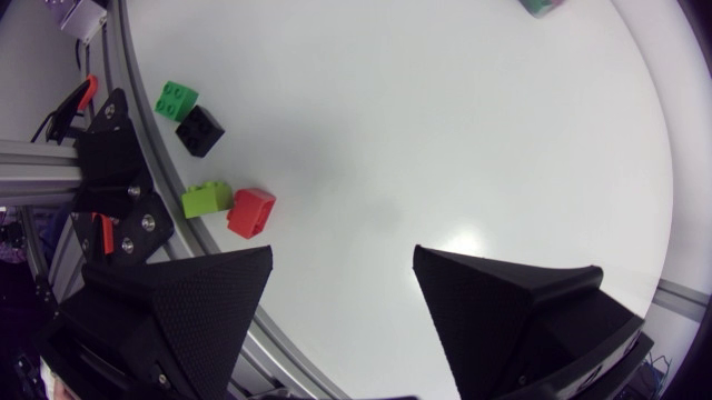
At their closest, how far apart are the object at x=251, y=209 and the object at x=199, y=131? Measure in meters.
~0.054 m
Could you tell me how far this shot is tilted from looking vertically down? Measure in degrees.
~4°
